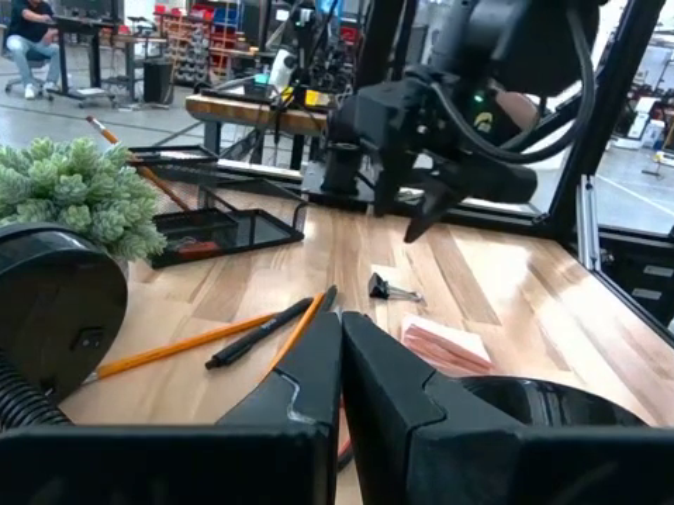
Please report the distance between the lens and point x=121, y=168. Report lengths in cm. Approximately 34.7 centimetres.
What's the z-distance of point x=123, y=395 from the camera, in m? I'd say 0.291 metres.
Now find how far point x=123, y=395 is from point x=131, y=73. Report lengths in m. Around 5.125 metres.
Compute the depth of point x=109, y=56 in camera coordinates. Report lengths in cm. About 461.2 centimetres.
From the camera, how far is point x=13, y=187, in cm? About 28.0 centimetres from the camera.
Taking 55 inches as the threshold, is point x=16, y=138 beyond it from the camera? yep
